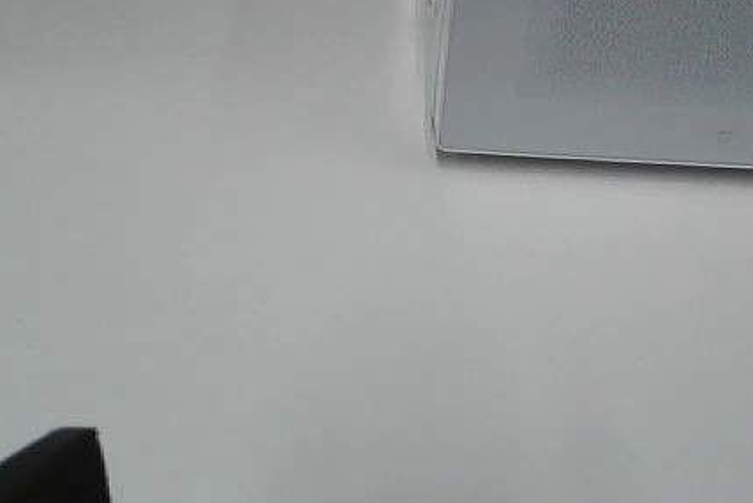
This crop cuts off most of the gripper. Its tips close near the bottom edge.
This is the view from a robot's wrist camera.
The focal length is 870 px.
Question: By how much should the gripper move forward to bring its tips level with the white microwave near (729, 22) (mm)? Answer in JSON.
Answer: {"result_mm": 370}

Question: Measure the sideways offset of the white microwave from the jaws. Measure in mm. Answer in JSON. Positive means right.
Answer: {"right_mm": 146}

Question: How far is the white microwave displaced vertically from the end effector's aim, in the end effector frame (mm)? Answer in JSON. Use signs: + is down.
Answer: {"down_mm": -27}

